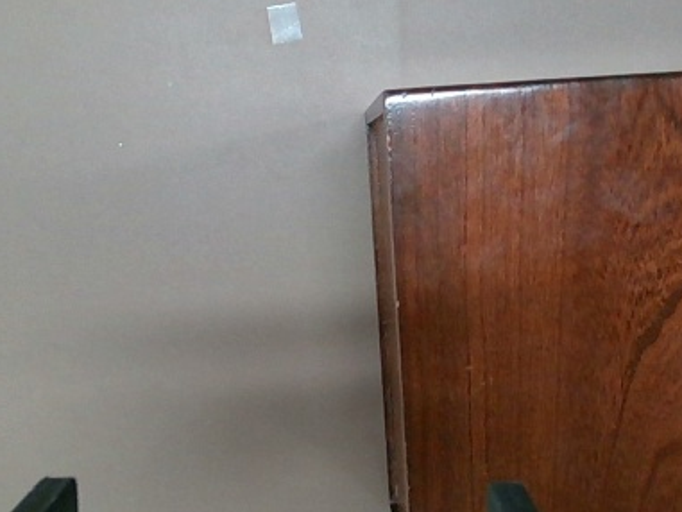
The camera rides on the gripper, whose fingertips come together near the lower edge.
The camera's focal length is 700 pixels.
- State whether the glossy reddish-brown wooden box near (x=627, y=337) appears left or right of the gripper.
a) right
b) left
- a
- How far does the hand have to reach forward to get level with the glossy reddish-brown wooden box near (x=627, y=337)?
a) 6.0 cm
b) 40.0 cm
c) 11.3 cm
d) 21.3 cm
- d
